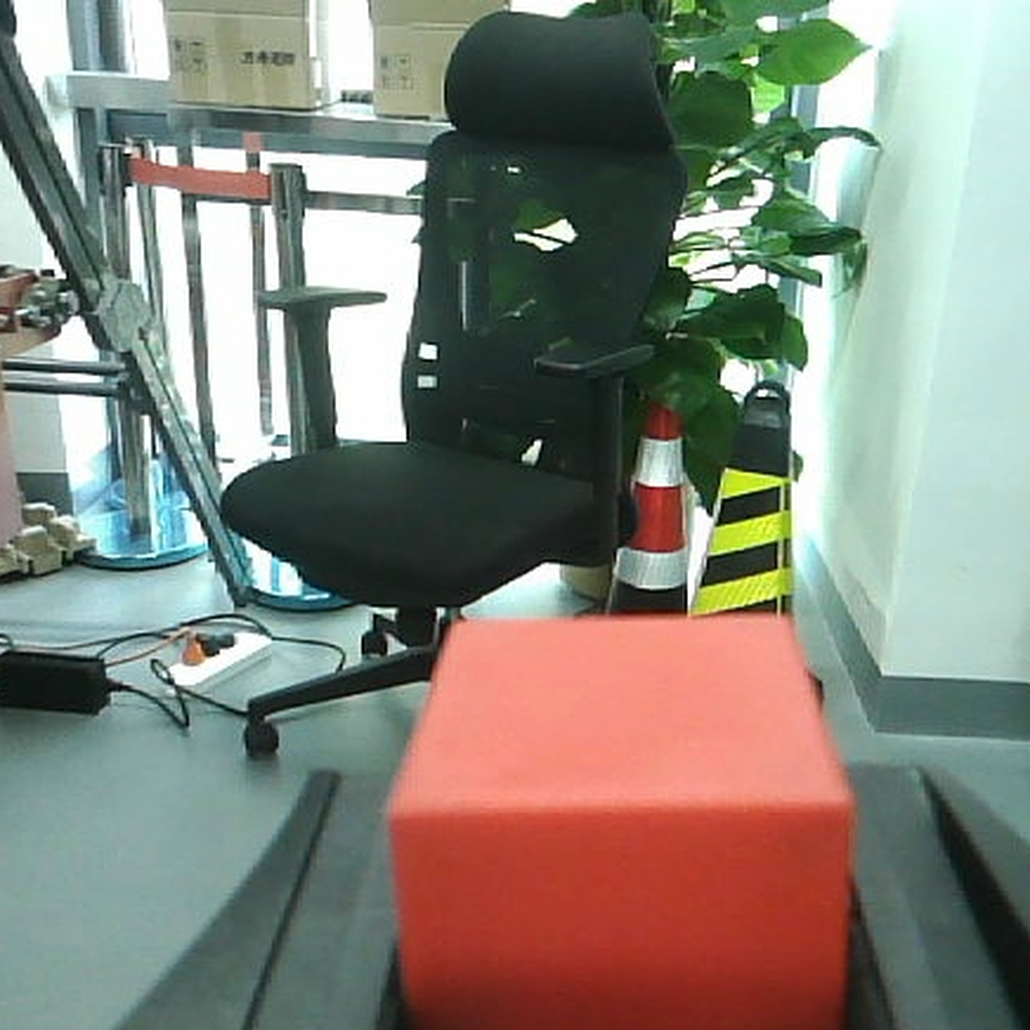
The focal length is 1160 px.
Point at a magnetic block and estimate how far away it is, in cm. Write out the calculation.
Pixel: (624, 809)
Endpoints: (395, 874), (849, 874)
Apparent span = 849 - 395 = 454 px
Physical span ≈ 3.1 cm
Depth = focal length · physical span / apparent span = 1160 · 3.1 / 454 = 7.9 cm
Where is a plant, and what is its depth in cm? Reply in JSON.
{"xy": [740, 178], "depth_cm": 203.4}
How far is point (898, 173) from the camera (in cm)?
204.9
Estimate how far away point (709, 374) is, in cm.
206.3
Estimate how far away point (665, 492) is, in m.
2.13
